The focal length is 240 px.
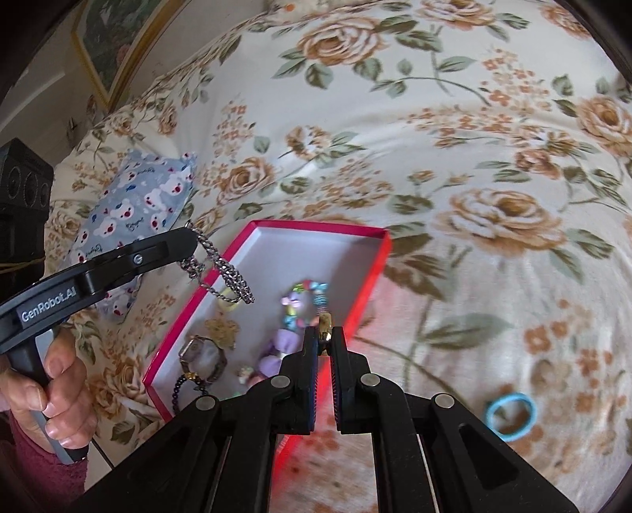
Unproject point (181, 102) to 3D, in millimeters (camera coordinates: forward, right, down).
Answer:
(520, -429, -517)

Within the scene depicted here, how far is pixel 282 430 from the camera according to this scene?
0.065 m

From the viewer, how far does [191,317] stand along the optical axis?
28.9cm

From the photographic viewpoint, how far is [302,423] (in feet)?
0.214

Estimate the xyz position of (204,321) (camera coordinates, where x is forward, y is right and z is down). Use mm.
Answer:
(292, -154, 68)

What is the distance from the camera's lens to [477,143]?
303mm

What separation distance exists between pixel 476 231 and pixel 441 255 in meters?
0.052

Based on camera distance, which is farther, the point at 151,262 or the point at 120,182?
the point at 120,182

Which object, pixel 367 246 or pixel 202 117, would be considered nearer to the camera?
pixel 367 246

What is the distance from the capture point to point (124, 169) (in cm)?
54.6

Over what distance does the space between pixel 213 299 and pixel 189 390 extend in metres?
0.130

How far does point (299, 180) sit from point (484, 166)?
1.113ft

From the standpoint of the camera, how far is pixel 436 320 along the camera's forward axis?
0.620 ft

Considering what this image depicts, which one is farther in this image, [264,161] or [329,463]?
[264,161]

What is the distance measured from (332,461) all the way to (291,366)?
115mm

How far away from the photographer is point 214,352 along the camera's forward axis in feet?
0.831

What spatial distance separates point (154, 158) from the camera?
0.623m

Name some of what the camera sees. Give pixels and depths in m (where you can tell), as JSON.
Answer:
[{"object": "dark bead string", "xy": [177, 387]}, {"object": "blue patterned pillow", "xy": [134, 213], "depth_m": 0.511}, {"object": "silver chain", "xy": [233, 278]}, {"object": "blue ring", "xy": [511, 420]}, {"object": "yellow ring", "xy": [229, 299]}, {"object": "red box", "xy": [379, 252]}]
